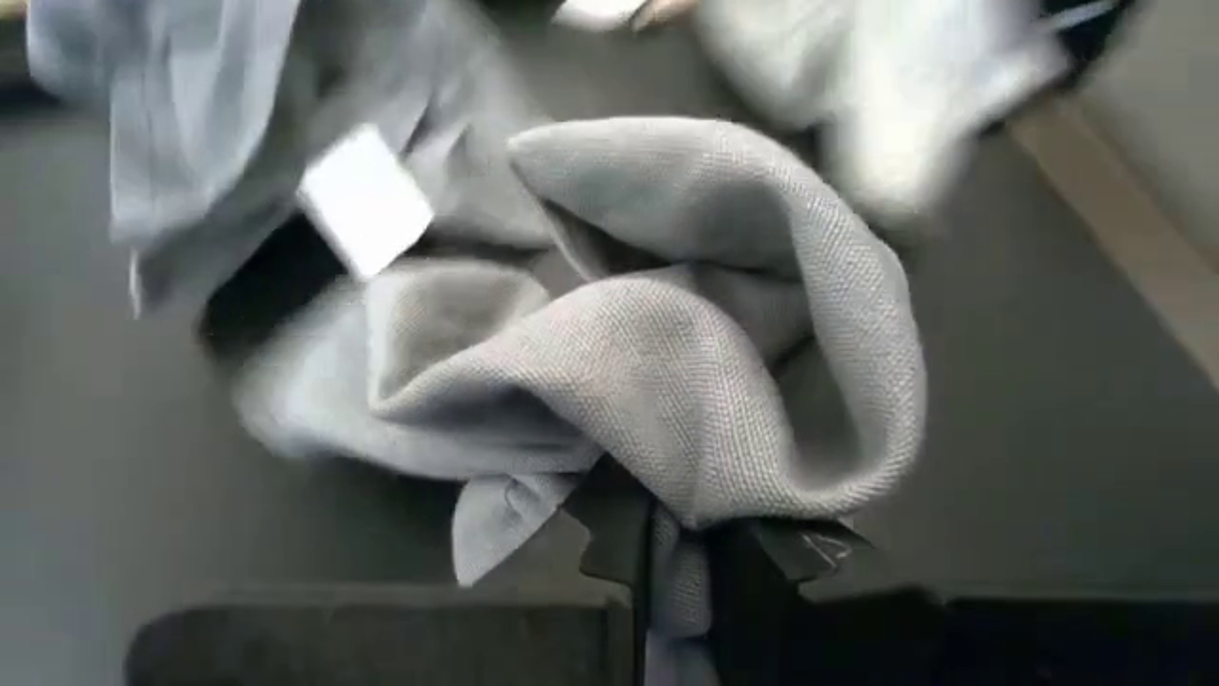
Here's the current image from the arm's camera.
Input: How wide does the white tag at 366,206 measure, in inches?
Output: 1.6
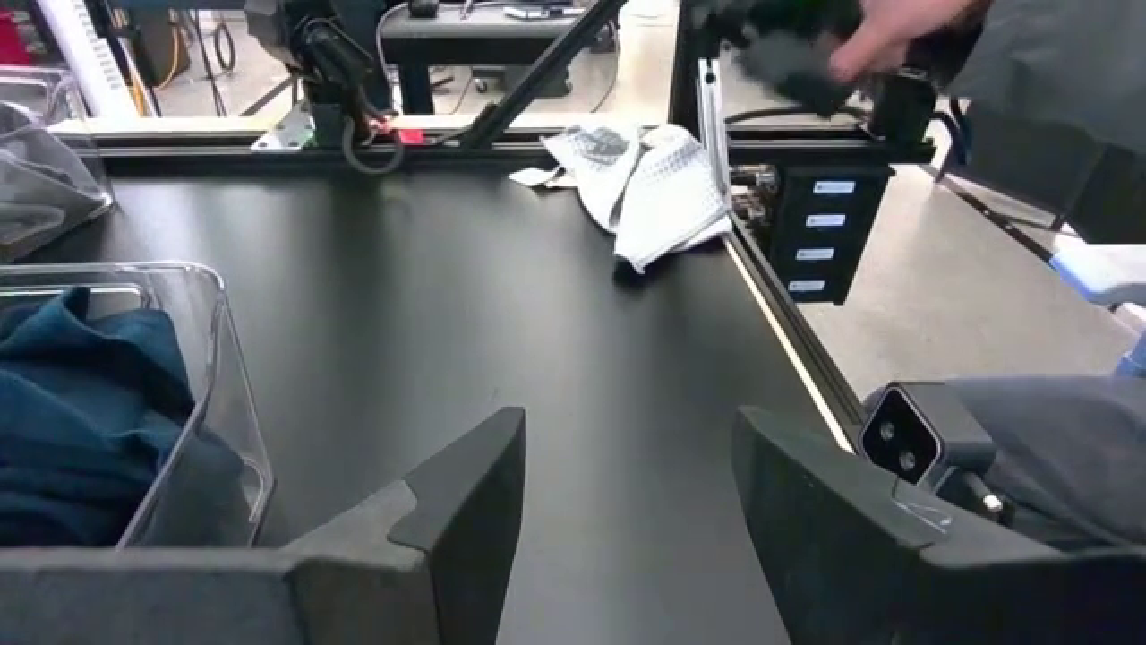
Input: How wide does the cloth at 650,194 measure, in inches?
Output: 4.8
